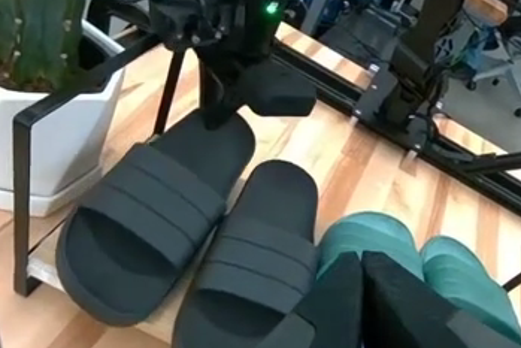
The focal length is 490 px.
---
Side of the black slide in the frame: left.
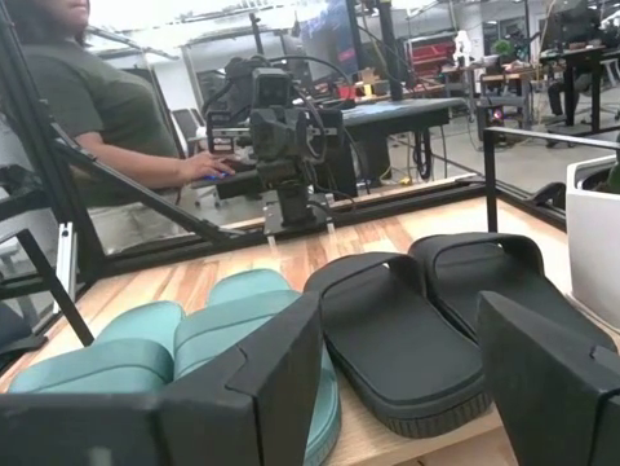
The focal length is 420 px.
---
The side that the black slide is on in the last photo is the right.
